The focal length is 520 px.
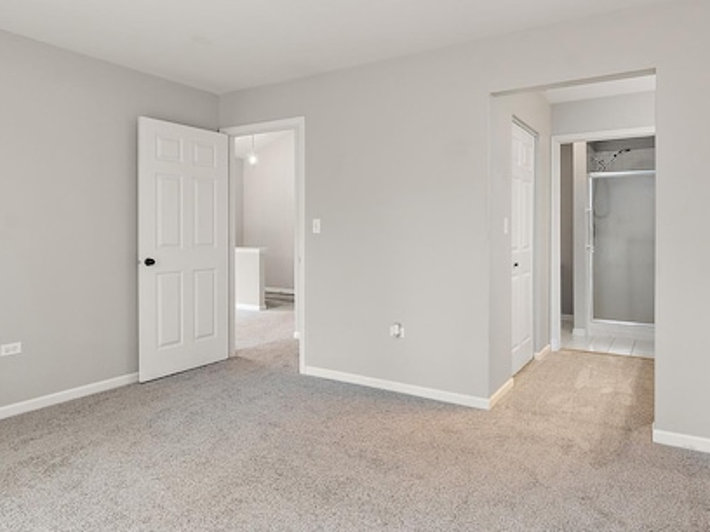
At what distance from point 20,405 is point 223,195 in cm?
223

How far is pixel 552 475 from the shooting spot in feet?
8.45

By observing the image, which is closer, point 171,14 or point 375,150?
point 171,14

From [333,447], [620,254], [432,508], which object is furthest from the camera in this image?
[620,254]

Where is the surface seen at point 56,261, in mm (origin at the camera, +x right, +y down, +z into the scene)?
(-2082, -37, 3693)

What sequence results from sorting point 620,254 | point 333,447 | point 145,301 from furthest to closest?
point 620,254, point 145,301, point 333,447

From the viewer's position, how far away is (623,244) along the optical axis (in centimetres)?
605

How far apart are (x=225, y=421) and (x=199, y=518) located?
1124mm

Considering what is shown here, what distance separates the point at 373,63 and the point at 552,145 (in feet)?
6.93

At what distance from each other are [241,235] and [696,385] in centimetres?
883

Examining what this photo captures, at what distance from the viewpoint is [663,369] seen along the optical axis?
2.90 meters

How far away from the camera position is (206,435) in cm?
313

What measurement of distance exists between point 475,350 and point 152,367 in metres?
2.55

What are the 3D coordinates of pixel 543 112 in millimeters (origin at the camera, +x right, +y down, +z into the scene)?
(1734, -1415, 4670)

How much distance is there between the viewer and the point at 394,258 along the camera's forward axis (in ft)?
12.7

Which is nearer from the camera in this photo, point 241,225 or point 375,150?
point 375,150

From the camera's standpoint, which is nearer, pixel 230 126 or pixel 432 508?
pixel 432 508

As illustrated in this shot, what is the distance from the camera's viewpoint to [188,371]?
14.8 feet

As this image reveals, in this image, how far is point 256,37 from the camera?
11.0 feet

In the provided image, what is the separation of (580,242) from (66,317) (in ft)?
16.3

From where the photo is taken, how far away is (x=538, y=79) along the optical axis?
318cm

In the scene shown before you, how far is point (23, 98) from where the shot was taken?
3.43 meters

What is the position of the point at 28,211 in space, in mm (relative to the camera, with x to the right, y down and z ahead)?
(-2174, -371, 3511)
